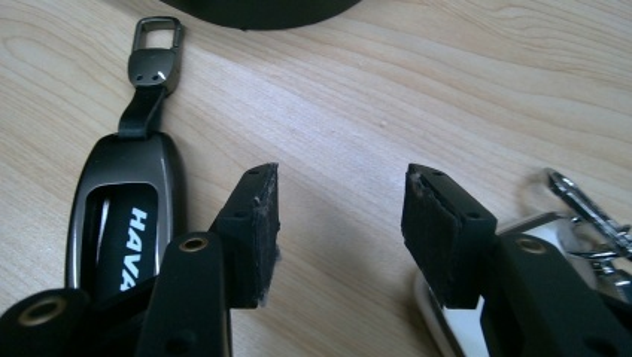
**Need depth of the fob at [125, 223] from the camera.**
Roughly 11.9 cm

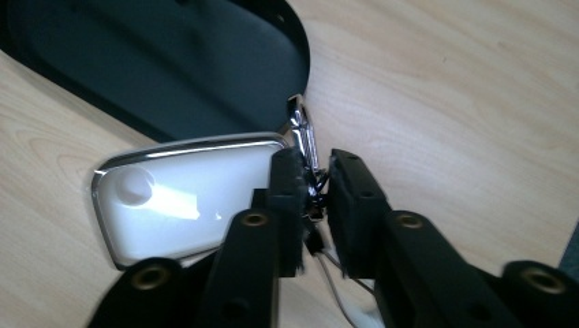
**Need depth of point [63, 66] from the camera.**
Roughly 26.1 cm

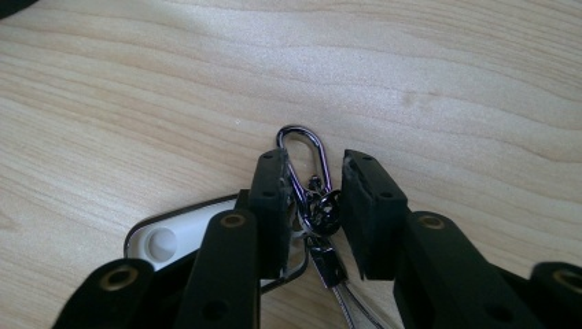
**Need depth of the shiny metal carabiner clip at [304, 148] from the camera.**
Roughly 12.4 cm

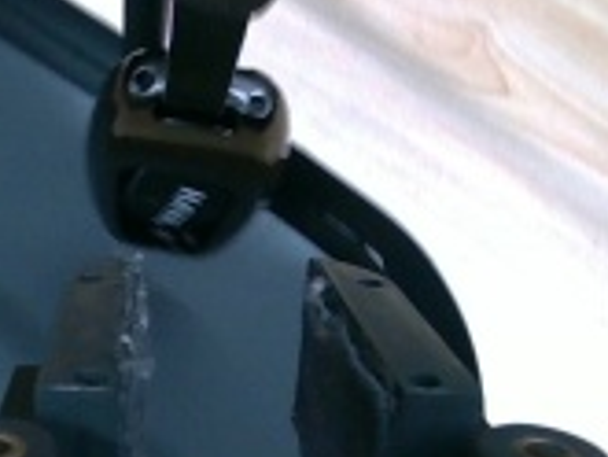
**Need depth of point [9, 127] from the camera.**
Roughly 25.4 cm

